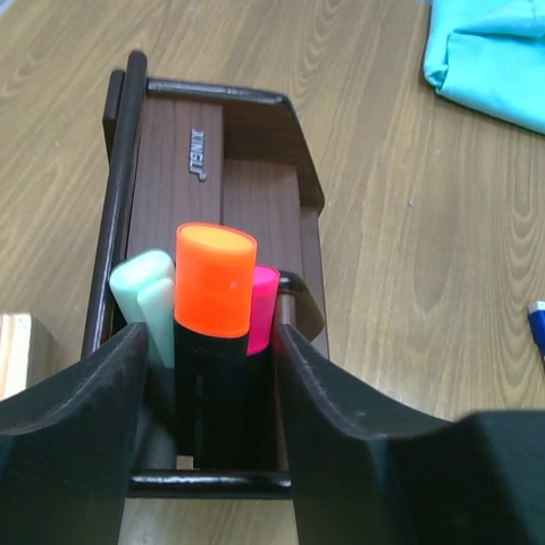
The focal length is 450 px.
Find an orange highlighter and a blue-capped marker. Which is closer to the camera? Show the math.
Orange highlighter: at (216, 254), depth: about 12.7 cm
Blue-capped marker: at (543, 324), depth: about 31.8 cm
Comparison: 12.7 < 31.8
Closer to the camera: orange highlighter
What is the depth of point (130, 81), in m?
0.204
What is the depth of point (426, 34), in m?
0.465
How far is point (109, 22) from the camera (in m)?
0.432
